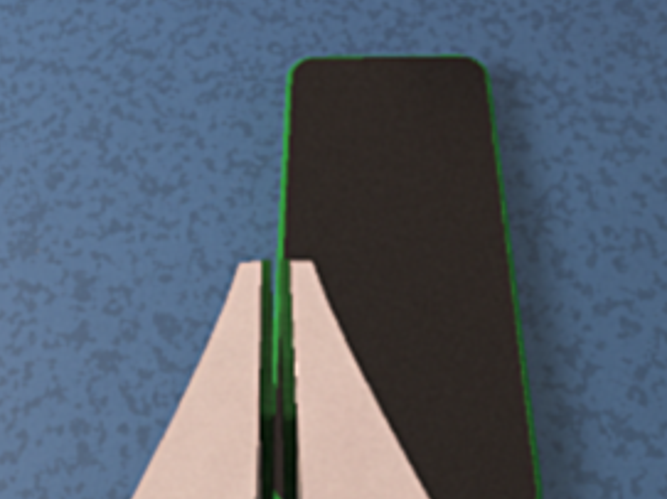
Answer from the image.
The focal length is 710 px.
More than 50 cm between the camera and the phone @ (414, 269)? no
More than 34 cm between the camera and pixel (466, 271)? no
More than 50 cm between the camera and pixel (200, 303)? no
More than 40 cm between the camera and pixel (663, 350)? no
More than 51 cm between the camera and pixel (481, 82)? no
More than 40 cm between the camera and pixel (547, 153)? no
